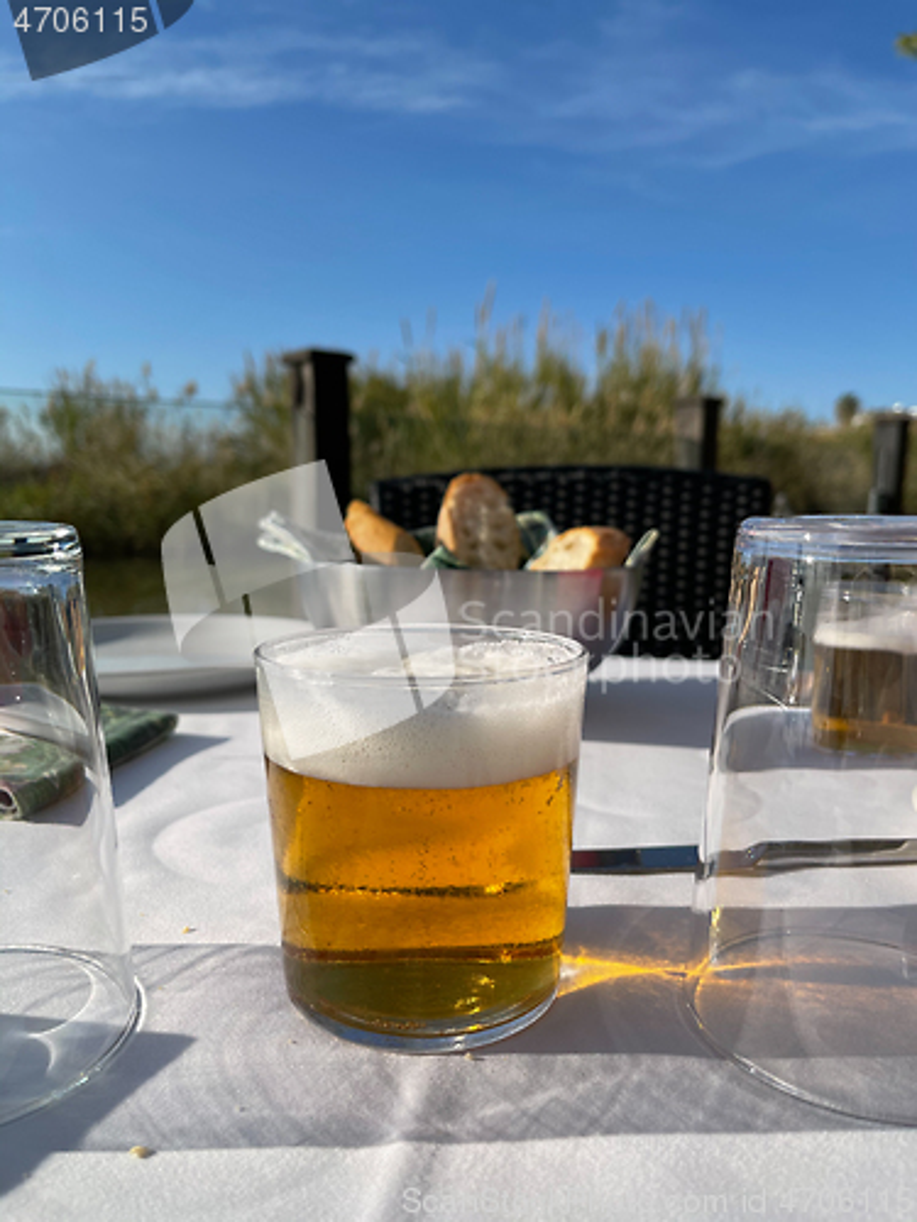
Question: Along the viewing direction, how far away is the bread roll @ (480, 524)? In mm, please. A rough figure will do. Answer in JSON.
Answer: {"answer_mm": 664}

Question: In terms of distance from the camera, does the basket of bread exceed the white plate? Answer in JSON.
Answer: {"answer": false}

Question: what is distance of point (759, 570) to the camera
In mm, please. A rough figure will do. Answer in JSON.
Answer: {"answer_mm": 377}

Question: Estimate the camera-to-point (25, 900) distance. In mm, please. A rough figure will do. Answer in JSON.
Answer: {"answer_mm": 388}

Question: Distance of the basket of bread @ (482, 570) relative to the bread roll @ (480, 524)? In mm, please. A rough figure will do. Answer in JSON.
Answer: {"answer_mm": 88}

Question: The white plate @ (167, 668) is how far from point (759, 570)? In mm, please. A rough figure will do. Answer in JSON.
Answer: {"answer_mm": 397}

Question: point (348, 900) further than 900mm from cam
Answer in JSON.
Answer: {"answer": false}

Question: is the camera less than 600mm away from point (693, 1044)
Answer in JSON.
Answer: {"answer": true}

